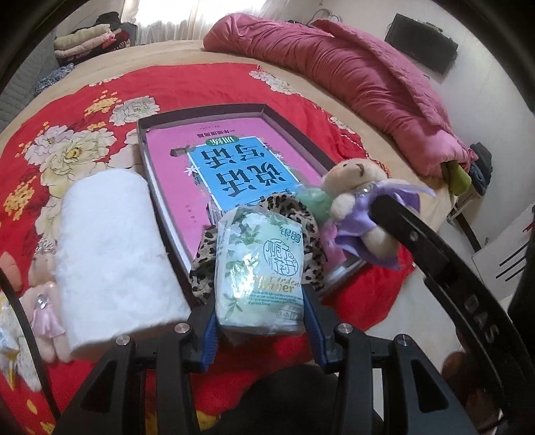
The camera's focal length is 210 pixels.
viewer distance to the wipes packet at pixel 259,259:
11 cm
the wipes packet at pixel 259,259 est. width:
5 cm
